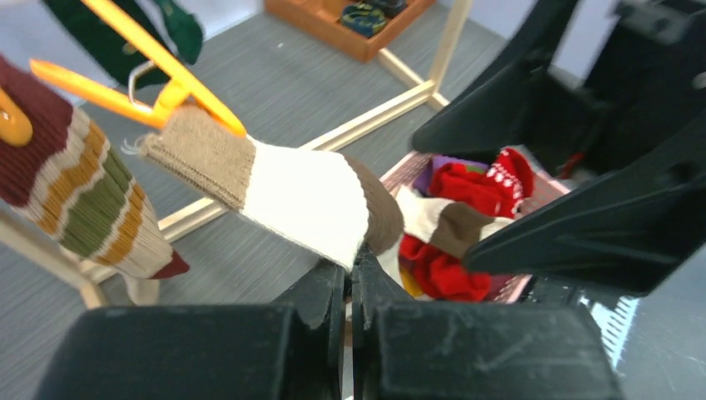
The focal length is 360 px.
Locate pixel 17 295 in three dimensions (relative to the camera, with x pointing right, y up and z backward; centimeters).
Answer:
(-39.2, -10.9, -41.7)

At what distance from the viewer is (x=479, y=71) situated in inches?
28.87

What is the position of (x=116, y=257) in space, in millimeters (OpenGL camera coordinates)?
(-164, -39, -249)

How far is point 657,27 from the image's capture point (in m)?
0.150

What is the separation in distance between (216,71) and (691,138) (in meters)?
0.678

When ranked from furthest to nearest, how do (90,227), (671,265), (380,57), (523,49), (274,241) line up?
(380,57), (274,241), (90,227), (523,49), (671,265)

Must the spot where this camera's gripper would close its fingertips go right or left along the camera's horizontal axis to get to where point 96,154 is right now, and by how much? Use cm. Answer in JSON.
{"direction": "left", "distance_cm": 14.7}

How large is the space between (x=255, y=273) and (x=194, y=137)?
1.263ft

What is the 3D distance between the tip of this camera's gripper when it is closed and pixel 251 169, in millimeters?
55

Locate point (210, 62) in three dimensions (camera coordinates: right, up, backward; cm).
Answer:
(-26.3, 25.9, -66.0)

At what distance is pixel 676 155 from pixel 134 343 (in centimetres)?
15.6

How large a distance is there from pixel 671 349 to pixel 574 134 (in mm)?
470

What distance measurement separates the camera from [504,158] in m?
0.498

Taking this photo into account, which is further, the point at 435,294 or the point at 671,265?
the point at 435,294

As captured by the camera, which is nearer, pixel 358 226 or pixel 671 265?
pixel 358 226

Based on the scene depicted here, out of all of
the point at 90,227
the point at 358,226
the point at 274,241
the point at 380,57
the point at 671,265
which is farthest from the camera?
the point at 380,57

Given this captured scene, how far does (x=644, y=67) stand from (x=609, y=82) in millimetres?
18

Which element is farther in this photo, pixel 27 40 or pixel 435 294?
pixel 27 40

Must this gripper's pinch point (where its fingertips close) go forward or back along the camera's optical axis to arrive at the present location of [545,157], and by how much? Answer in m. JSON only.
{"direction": "forward", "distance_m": 0.061}

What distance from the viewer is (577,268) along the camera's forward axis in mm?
156

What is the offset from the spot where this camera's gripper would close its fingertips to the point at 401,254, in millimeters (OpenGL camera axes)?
(62, -46, -289)

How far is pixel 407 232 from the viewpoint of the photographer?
447mm

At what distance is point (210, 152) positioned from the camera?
0.342 feet

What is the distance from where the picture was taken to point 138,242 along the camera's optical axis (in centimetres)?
25.7

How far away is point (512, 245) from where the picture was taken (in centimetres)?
14.4

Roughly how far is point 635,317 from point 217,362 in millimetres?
621

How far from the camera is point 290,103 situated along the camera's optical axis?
0.627 meters
